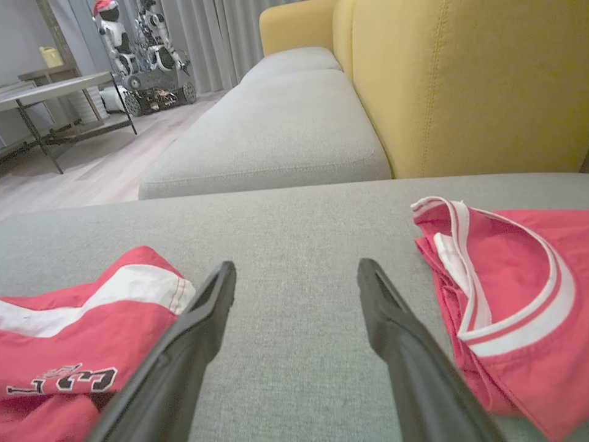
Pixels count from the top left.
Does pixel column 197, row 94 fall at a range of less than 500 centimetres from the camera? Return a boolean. true
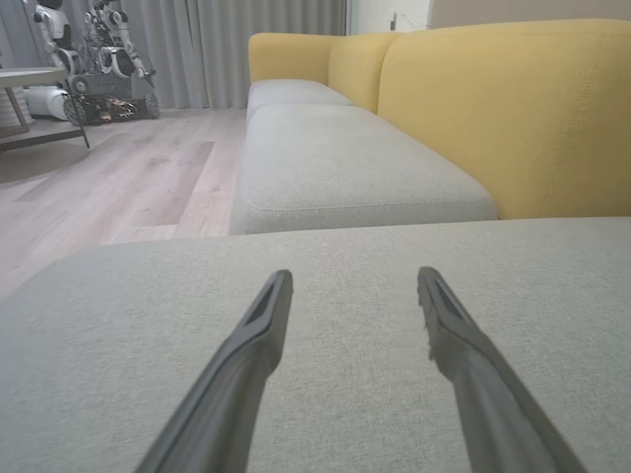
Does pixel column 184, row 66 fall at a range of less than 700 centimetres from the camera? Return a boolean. true
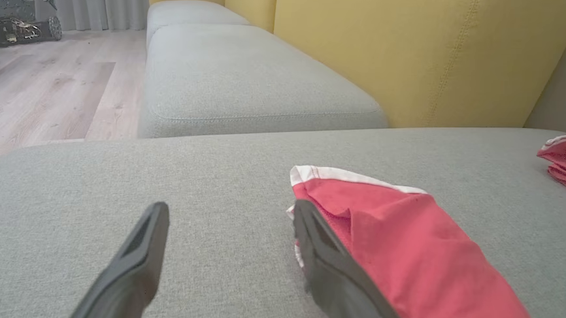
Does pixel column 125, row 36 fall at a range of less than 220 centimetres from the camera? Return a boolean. false
